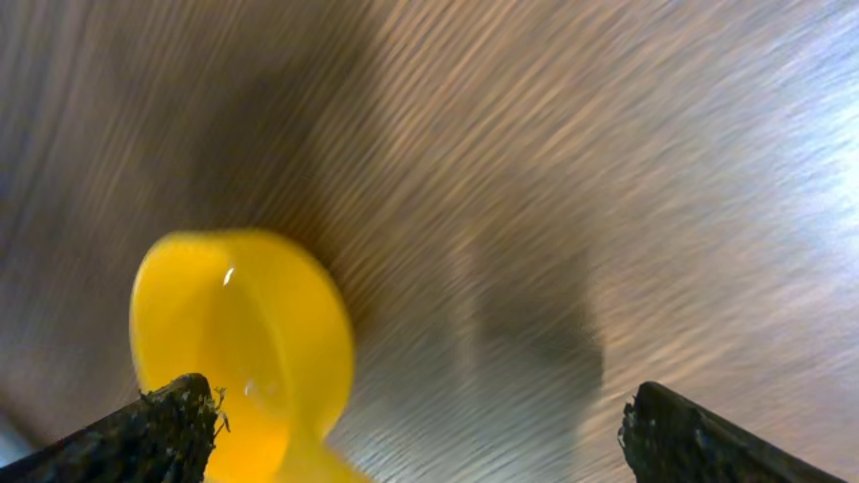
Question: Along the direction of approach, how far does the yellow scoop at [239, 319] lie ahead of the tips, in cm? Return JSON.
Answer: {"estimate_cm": 4.3}

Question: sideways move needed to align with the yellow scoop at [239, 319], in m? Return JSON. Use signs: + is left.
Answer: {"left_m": 0.060}

